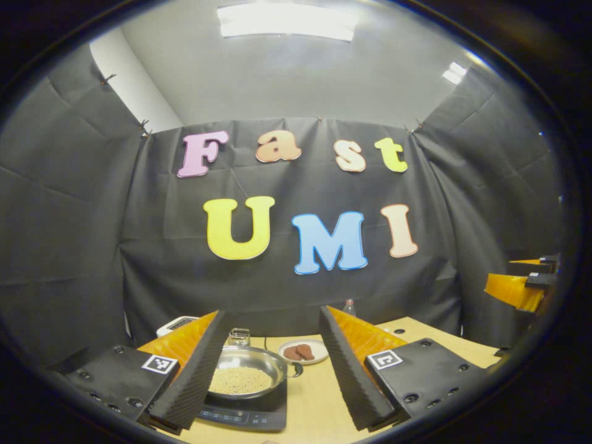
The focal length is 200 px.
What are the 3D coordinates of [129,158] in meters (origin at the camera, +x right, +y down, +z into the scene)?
(-1.017, -0.468, 0.839)

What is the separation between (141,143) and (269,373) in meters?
1.619

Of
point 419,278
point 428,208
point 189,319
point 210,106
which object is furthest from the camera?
point 210,106

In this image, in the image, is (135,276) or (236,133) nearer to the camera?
(135,276)

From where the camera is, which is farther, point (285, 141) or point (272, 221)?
point (285, 141)

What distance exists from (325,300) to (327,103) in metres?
2.515

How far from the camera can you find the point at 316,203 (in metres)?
0.989

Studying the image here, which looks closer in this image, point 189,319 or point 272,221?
point 189,319

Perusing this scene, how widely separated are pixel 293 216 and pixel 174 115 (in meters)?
2.364

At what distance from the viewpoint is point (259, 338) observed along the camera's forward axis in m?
0.775

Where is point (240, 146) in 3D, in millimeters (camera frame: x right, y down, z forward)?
(-313, -514, 1058)

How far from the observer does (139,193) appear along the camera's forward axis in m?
0.851

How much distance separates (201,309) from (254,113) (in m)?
2.615

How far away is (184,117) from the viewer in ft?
6.733

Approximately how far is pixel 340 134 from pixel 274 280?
3.551ft

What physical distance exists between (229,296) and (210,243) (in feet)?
0.982

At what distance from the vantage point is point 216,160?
100.6cm

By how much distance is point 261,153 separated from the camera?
1.055 metres

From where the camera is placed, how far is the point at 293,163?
104.8 centimetres

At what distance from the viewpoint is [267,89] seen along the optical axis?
1890mm

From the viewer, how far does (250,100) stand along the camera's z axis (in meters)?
2.042

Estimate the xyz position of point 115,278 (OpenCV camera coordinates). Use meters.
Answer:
(-0.864, 0.316, 0.613)

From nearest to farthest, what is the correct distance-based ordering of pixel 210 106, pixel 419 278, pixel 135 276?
pixel 135 276 → pixel 419 278 → pixel 210 106
